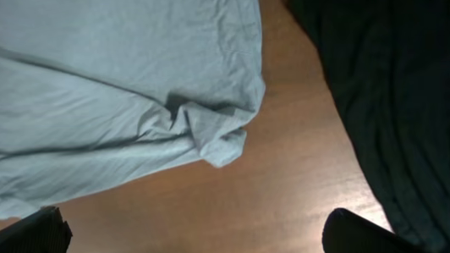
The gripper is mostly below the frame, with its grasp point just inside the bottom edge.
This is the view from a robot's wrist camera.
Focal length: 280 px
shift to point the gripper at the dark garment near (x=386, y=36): right: 252 mm / up: 54 mm
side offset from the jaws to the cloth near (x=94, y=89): left: 158 mm
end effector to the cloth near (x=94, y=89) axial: 352 mm
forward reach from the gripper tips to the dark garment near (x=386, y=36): 319 mm
